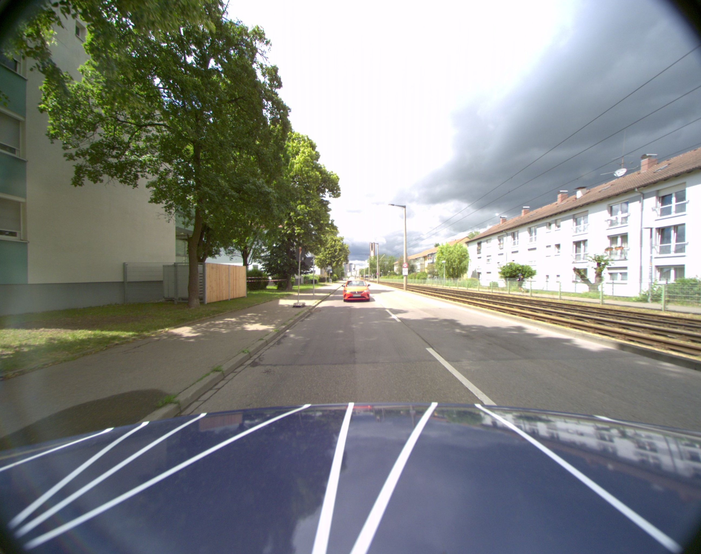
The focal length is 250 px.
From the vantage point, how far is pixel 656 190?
18.0 m

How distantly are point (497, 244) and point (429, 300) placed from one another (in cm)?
2923

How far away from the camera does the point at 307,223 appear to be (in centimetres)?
2215

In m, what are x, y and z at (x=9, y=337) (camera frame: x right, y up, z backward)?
(-7.86, -1.34, -5.65)

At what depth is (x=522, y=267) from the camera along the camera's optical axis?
2736cm

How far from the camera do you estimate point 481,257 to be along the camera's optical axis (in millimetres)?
44358

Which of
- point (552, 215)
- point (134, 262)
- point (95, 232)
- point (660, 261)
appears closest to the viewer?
point (95, 232)

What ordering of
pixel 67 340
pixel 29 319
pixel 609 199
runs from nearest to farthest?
pixel 67 340
pixel 29 319
pixel 609 199

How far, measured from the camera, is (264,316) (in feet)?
33.2

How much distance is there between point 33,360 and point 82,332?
2.39 metres

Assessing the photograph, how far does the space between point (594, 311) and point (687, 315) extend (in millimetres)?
2620

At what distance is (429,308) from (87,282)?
14918 millimetres

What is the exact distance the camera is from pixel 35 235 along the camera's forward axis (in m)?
8.21

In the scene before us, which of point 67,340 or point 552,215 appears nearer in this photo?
point 67,340

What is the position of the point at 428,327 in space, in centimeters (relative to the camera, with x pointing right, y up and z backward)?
(252, -157, -808)

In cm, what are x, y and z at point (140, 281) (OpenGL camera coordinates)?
(-1046, -9, -1219)

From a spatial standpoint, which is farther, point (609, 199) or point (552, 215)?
point (552, 215)

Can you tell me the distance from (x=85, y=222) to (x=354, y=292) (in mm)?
12870

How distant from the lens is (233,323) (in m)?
8.57

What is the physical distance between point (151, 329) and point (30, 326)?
3211 mm

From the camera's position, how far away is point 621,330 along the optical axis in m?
7.72

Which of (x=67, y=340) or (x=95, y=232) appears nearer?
(x=67, y=340)

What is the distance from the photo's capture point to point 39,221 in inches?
327
